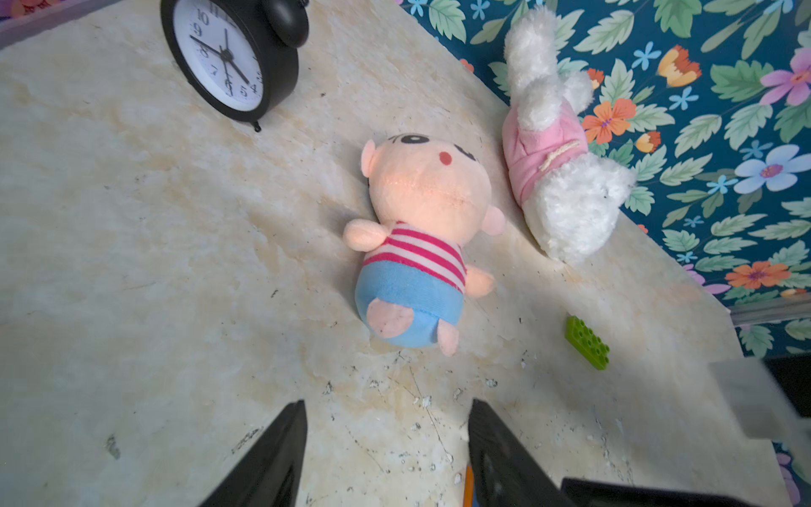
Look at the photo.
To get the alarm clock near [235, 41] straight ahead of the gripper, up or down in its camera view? Up.
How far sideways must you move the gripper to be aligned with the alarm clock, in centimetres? 11.1 cm to the left.
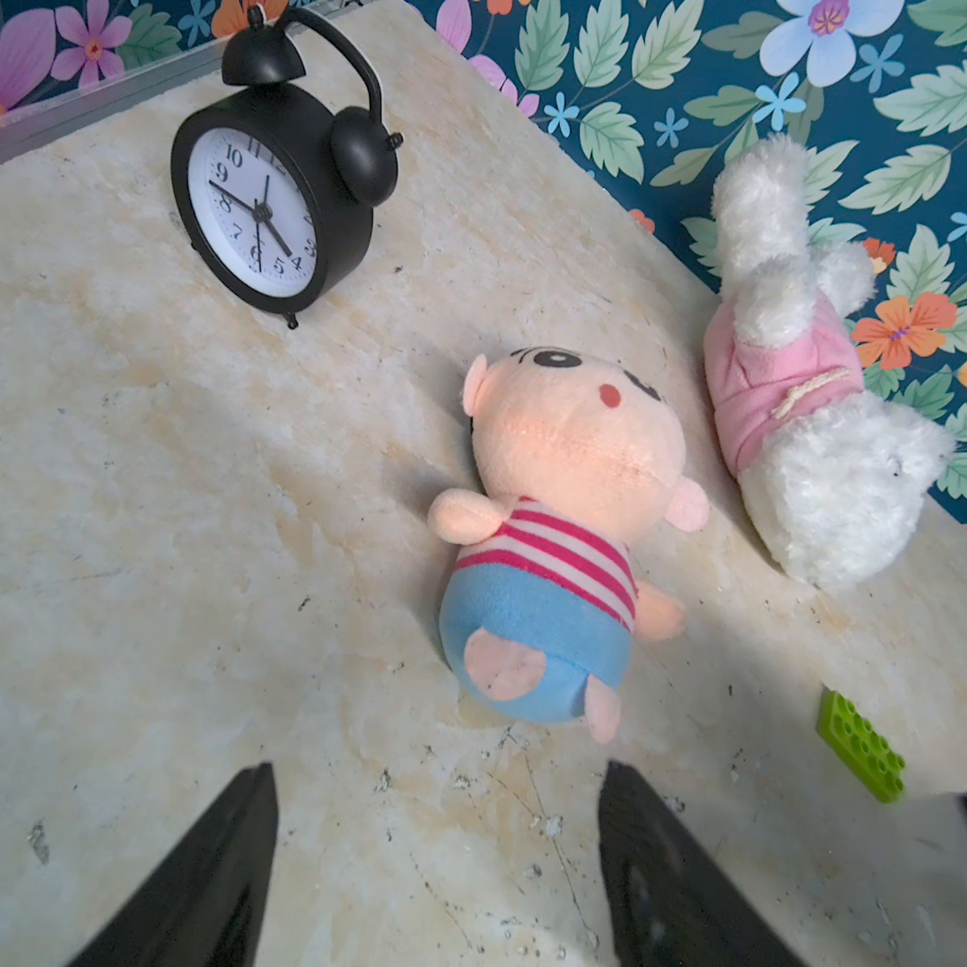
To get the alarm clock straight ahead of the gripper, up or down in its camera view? Up.
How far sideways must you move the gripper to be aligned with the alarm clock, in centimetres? 7.0 cm to the left.
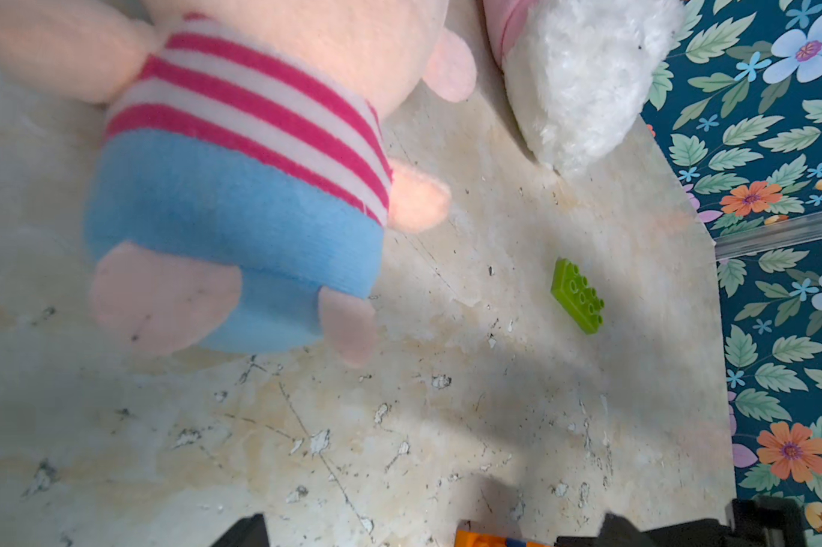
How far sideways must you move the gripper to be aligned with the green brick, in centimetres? 10.9 cm to the right.
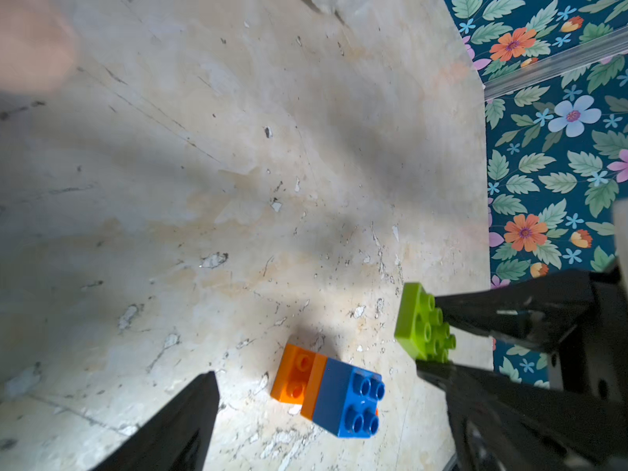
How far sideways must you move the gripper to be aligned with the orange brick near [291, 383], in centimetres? 2.9 cm to the left.
